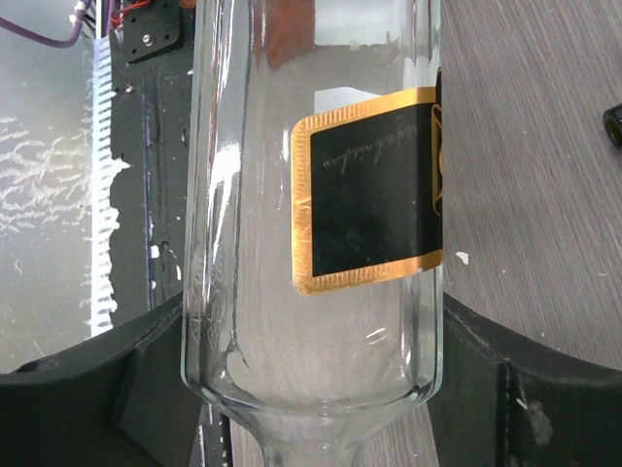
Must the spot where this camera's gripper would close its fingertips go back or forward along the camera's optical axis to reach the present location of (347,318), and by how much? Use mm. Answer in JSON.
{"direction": "back", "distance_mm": 52}

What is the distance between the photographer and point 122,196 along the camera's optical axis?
40.2 cm

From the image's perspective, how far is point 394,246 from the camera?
10.0 centimetres

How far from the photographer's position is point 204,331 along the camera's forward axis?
104mm

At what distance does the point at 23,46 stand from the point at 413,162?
598 mm

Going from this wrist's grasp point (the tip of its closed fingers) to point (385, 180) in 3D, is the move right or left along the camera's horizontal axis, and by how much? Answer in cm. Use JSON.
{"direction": "right", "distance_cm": 1.7}

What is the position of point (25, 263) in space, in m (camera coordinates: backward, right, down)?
(-0.427, -0.288, 0.030)

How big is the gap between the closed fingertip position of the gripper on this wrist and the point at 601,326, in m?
0.201

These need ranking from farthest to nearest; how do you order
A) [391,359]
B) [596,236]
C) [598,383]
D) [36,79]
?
1. [36,79]
2. [596,236]
3. [391,359]
4. [598,383]

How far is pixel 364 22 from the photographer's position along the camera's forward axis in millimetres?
111

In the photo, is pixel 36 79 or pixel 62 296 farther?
pixel 36 79

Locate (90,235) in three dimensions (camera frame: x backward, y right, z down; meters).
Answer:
(-0.405, -0.210, 0.002)

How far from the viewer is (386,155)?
103mm

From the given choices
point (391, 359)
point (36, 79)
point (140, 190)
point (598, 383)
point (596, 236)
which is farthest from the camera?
point (36, 79)

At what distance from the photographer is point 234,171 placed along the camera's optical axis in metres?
0.107

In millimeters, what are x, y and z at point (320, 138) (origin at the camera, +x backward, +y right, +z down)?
(-106, 2, -24)

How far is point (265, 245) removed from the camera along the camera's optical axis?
0.337 ft

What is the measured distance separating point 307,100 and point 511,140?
0.231 metres

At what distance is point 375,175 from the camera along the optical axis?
0.103m

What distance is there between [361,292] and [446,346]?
0.029m

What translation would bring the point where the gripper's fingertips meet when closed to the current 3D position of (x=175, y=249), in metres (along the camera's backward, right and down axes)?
(-0.219, -0.118, -0.006)

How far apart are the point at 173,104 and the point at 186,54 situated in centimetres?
5.4

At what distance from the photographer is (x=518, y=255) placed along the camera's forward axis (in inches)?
10.64

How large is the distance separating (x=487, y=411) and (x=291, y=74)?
9.2 cm

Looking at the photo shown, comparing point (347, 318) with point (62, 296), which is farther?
point (62, 296)

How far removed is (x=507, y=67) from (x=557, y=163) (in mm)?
82
